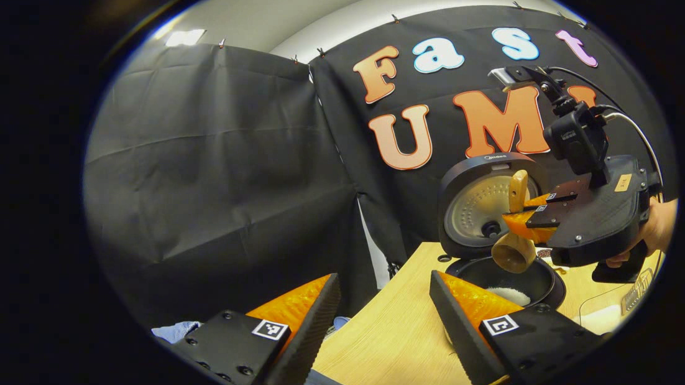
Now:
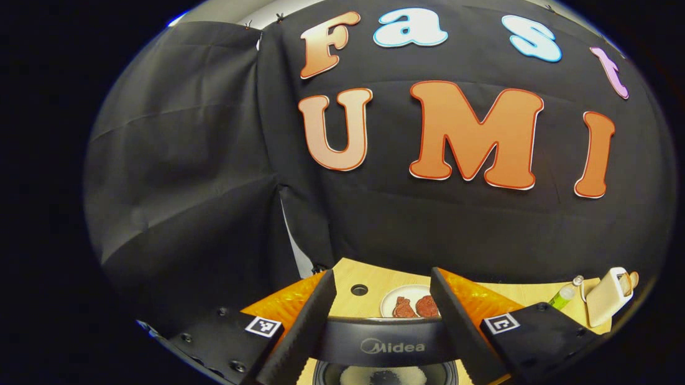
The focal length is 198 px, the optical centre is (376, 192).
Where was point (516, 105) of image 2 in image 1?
[521, 96]
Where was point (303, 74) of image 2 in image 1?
[367, 100]
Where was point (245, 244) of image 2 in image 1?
[335, 243]
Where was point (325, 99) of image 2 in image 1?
[392, 117]
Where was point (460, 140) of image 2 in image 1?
[494, 127]
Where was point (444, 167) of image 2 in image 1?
[489, 148]
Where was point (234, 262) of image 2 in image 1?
[325, 259]
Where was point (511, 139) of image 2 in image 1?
[526, 119]
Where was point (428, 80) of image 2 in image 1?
[462, 92]
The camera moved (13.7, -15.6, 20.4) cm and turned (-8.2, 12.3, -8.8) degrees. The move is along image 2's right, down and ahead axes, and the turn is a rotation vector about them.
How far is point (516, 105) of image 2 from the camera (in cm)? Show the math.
In image 1: (521, 96)
Lens distortion: too large to triangulate
Estimated depth ≈ 36.1 cm
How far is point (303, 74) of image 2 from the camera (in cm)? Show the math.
In image 1: (367, 100)
Lens distortion: too large to triangulate
Estimated depth ≈ 60.6 cm
